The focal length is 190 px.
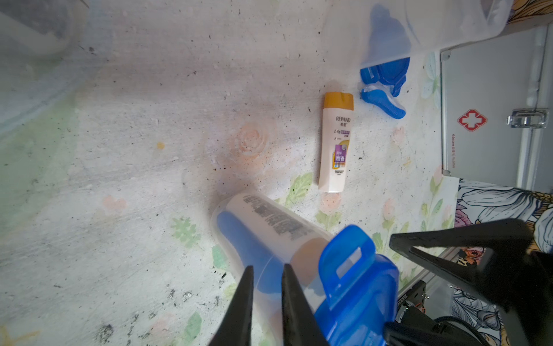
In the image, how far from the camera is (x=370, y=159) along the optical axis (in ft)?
1.048

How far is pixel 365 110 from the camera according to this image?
0.295 meters

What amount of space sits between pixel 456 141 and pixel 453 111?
0.061 m

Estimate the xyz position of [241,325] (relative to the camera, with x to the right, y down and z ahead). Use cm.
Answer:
(-0.9, 4.7, 6.2)

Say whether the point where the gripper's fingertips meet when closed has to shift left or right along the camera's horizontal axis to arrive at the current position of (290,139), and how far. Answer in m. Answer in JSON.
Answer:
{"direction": "right", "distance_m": 0.024}

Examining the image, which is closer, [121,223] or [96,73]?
[96,73]

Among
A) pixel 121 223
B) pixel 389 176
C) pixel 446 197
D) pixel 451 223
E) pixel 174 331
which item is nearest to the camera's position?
pixel 121 223

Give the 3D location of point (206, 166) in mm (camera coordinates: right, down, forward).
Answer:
(-64, -1, 196)

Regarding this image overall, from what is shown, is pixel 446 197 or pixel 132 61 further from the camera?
pixel 446 197

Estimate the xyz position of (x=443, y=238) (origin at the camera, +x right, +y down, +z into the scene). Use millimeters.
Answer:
(130, 50, 145)

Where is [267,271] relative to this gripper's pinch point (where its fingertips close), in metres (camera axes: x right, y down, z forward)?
(-0.002, 0.008, 0.022)

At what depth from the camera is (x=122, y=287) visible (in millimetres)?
177

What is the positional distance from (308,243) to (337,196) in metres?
0.193

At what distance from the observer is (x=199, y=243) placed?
20.5cm

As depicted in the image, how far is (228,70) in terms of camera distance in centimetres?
19.2

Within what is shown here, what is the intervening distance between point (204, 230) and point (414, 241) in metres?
0.192

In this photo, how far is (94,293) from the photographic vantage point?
16.8cm

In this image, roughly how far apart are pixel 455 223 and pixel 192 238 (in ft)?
2.475

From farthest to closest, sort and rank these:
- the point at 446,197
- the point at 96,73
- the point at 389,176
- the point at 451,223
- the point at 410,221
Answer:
the point at 451,223 > the point at 446,197 > the point at 410,221 > the point at 389,176 > the point at 96,73

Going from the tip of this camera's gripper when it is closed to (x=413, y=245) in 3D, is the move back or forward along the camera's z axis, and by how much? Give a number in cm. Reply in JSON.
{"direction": "forward", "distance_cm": 6.1}

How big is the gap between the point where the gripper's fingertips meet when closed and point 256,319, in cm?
21.4

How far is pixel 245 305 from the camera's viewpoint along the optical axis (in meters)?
0.070

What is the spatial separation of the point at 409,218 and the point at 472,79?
267 mm

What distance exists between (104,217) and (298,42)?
25.2 centimetres

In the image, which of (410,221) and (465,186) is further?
(465,186)

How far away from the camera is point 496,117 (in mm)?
340

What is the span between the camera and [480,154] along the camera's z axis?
0.379m
